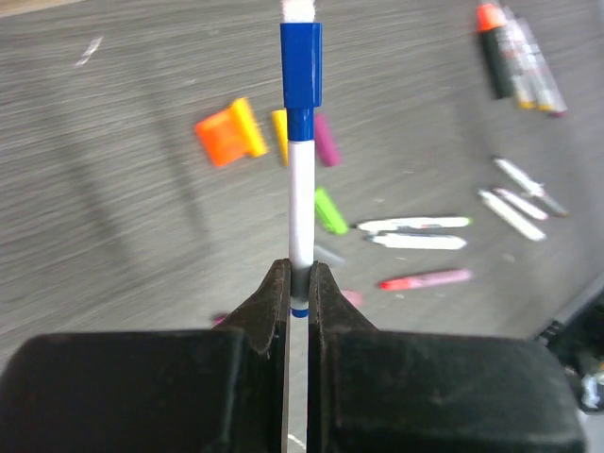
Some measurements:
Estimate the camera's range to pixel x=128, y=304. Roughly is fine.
Maybe 0.23 m.

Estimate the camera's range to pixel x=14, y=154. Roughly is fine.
Maybe 0.21 m.

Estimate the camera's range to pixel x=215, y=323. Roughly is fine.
Maybe 0.25 m.

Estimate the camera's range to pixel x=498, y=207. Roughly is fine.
Maybe 0.38 m.

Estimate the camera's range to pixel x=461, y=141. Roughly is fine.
Maybe 0.38 m.

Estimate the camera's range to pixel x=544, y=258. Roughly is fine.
Maybe 0.43 m.

